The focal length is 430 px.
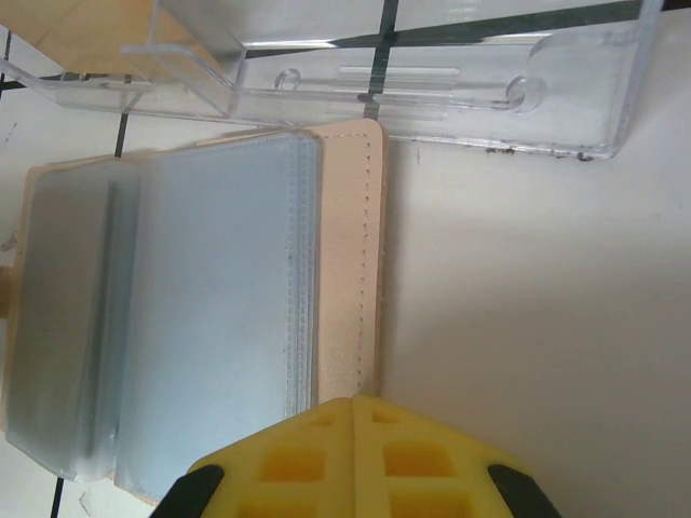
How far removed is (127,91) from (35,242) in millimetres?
64

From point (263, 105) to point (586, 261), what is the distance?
0.298ft

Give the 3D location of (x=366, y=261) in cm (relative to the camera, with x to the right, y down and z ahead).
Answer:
(0.5, 0.0, 9.5)

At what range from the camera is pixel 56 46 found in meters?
0.15

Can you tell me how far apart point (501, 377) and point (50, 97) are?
0.665 ft

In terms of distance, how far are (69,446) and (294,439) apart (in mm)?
97

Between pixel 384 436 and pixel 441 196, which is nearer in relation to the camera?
pixel 384 436

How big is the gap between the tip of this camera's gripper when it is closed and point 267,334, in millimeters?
29

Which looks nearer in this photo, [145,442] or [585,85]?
[585,85]

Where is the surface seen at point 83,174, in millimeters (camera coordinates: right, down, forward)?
(-85, -29, 138)

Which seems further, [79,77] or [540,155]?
[79,77]

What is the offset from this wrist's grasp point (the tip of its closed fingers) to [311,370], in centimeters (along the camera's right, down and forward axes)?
(-1.0, -1.0, 0.4)

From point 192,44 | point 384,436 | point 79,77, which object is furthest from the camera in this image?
point 79,77

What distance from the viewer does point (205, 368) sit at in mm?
111

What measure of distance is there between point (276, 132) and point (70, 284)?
87 mm

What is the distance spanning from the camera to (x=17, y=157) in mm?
186

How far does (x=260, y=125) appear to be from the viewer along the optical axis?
12.0cm

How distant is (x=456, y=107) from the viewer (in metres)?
0.09

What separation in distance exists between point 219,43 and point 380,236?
0.243 ft

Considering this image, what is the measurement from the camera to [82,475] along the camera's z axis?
126mm

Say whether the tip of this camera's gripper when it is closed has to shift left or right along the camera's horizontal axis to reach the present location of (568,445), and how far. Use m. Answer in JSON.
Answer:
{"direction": "right", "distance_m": 0.039}

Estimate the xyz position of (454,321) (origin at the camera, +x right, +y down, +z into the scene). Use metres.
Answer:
(0.023, 0.012, 0.090)

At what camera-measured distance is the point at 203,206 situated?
0.381 ft

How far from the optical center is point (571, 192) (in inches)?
3.22

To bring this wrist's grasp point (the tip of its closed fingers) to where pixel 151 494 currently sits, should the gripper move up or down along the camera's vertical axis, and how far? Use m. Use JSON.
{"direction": "down", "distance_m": 0.031}

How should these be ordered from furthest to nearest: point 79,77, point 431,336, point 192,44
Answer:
point 79,77
point 192,44
point 431,336

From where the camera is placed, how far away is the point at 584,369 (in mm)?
78
